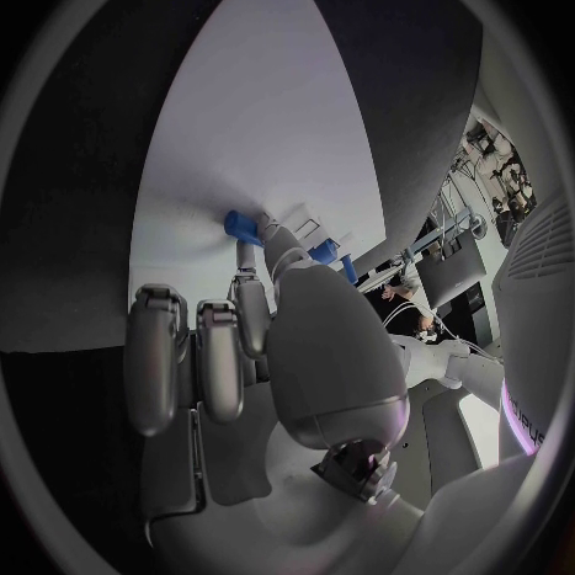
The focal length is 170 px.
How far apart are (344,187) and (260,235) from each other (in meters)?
0.079

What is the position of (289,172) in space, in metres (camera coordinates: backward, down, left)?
(-0.096, -0.059, -0.002)

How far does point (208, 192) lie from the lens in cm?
8.3

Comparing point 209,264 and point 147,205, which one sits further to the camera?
point 209,264

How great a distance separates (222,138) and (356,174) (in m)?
0.105

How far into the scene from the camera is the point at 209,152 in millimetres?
64

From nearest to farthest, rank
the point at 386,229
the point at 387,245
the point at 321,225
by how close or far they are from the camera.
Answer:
the point at 321,225 → the point at 386,229 → the point at 387,245

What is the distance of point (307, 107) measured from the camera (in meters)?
0.062

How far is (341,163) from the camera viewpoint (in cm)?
10.2

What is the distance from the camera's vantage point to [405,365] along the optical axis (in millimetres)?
312

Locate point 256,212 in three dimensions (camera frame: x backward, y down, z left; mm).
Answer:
(-115, -44, 22)

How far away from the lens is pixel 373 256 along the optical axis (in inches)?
16.73

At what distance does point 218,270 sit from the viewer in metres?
0.159

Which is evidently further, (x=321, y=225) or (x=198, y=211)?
(x=321, y=225)

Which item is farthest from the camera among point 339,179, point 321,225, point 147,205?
point 321,225

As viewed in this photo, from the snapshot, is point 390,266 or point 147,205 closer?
point 147,205

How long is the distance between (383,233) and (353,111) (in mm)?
247

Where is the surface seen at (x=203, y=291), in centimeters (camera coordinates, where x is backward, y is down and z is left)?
(-17.9, 0.4, 9.8)

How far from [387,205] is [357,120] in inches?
5.70

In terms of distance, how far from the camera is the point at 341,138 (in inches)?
3.32

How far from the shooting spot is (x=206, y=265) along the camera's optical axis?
0.465ft

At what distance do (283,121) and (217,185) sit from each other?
0.046 meters

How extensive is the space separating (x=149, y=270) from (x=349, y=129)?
0.557 feet
